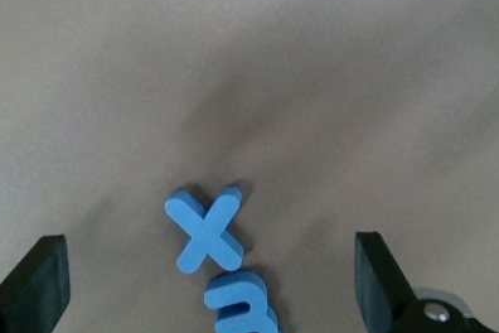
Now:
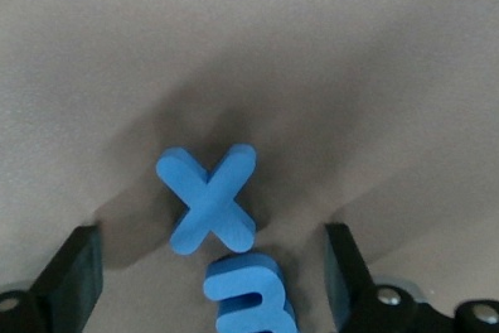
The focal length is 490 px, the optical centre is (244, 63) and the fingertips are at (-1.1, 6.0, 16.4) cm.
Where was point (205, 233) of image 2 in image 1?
[203, 256]
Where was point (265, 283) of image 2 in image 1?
[252, 294]
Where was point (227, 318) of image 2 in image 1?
[223, 322]
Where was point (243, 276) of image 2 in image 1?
[235, 289]
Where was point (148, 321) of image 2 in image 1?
[162, 325]
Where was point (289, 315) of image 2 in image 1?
[271, 320]
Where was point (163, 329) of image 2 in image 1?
[174, 332]
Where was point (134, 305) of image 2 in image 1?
[152, 313]
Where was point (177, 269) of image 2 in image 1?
[183, 284]
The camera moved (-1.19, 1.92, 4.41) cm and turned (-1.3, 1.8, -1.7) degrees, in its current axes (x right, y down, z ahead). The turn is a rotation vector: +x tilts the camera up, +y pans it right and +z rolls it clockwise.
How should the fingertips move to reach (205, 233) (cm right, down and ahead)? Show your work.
Same point in image 1: (203, 256)
Lens distortion: small
Without the rotation = (203, 256) rotated by (1.3, -1.8, 1.7) degrees = (182, 242)
Shift in x = 182 - 205 = -23 px
Pixels from centre = 182 - 244 = -62 px
Depth = (focal length · move right - pixels from centre · move ahead) / shift = (490 · (-1.19) - (-62) · 4.41) / (-23) = (-583.1 - (-273.42)) / (-23) = -309.68 / (-23) = 13.5 cm
Right of the camera = (x - centre x) · depth / focal length = (205 - 244) · 13.5 / 490 = -1.1 cm
Down from the camera = (y - centre y) · depth / focal length = (233 - 63) · 13.5 / 490 = 4.7 cm
Offset = (right, down, depth) - fingertips = (-1.1, 4.7, 13.5) - (-1.1, 6.0, 16.4) = (0.0, -1.3, -2.9) cm
Between the fingers? maybe
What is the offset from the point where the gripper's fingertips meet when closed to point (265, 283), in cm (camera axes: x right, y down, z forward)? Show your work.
Same point in image 1: (252, 294)
Lens distortion: small
Without the rotation = (252, 294) rotated by (1.3, -1.8, 1.7) degrees = (230, 281)
Shift in x = 230 - 265 = -35 px
Pixels from centre = 230 - 244 = -14 px
Depth = (focal length · move right - pixels from centre · move ahead) / shift = (490 · (-1.19) - (-14) · 4.41) / (-35) = (-583.1 - (-61.74)) / (-35) = -521.36 / (-35) = 14.9 cm
Right of the camera = (x - centre x) · depth / focal length = (265 - 244) · 14.9 / 490 = 0.6 cm
Down from the camera = (y - centre y) · depth / focal length = (283 - 63) · 14.9 / 490 = 6.7 cm
Offset = (right, down, depth) - fingertips = (0.6, 6.7, 14.9) - (-1.1, 6.0, 16.4) = (1.7, 0.7, -1.5) cm
Between the fingers? yes
